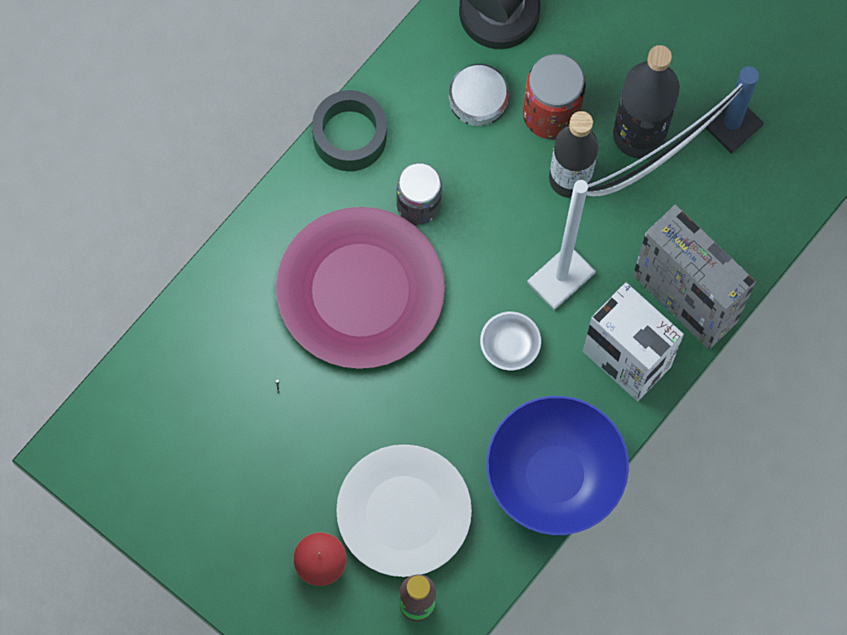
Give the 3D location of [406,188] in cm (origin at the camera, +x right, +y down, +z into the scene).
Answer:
(-2.3, -17.8, 378.9)

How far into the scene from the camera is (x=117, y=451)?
3780 mm

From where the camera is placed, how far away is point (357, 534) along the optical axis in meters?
3.739

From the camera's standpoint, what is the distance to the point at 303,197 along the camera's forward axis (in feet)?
12.746

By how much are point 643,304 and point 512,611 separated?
1.150m

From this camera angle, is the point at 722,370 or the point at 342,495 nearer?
the point at 342,495

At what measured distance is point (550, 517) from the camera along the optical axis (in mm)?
3749

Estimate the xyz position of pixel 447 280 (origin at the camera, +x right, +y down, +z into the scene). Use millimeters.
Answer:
(33, -52, 3854)

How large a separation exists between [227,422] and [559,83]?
0.654 meters

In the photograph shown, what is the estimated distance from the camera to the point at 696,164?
3.907 m

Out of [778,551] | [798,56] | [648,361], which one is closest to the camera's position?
[648,361]

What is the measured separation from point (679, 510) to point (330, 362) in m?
1.130

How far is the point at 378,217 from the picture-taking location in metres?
3.861

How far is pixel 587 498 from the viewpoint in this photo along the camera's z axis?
3762 mm

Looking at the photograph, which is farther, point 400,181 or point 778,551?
point 778,551

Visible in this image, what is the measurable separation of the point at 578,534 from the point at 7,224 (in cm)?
114.5

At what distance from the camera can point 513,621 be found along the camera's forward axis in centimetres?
468.0
